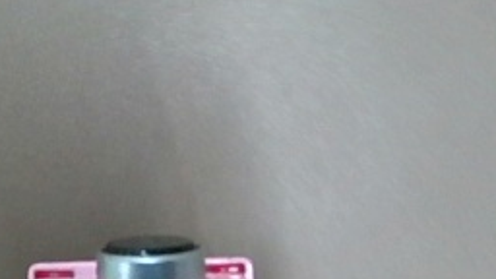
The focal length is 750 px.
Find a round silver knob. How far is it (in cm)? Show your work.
Position in the image: (146, 266)
Edges: (97, 266), (204, 266)
Span in pixels = 204 - 97 = 107 px
Real span: about 2.1 cm
Distance = focal length * real span / span in pixels = 750 * 2.1 / 107 = 14.7 cm
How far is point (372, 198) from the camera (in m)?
0.222
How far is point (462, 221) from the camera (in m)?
0.223
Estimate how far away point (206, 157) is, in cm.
22.0
